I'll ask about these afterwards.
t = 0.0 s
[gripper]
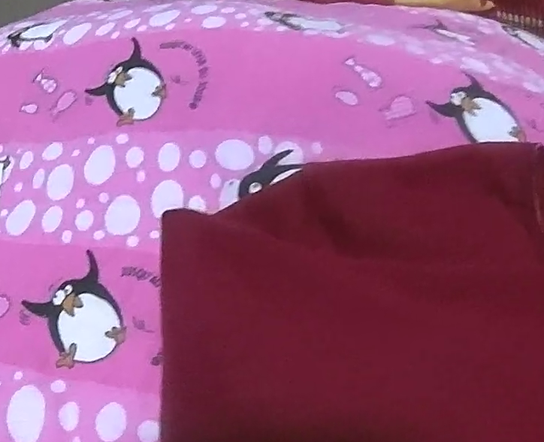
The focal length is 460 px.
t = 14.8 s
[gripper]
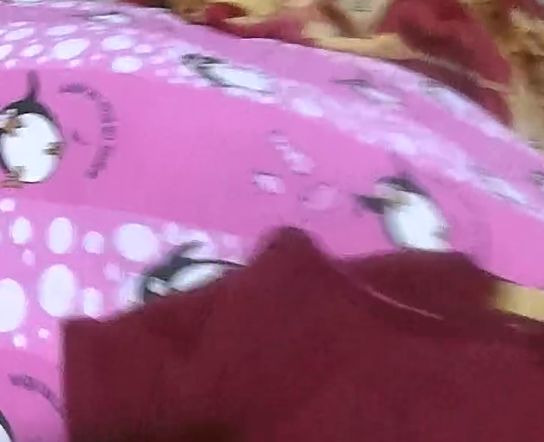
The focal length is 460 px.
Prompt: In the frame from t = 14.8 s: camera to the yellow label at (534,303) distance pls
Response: Depth: 21.1 cm.

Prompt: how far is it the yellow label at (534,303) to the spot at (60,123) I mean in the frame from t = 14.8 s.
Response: roughly 25.1 cm

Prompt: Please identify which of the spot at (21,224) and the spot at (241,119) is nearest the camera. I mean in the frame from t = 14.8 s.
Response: It looks like the spot at (21,224) is nearer.

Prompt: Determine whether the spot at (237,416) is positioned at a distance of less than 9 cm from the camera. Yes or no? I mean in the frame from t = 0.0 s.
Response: No

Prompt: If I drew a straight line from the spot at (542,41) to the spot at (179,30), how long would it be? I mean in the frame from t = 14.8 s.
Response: Looks like 68.4 cm.

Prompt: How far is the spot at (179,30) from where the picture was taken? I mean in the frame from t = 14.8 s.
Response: That's 30.1 cm.

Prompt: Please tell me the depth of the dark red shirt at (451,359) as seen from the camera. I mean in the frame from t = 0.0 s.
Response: Its depth is about 15.0 cm.

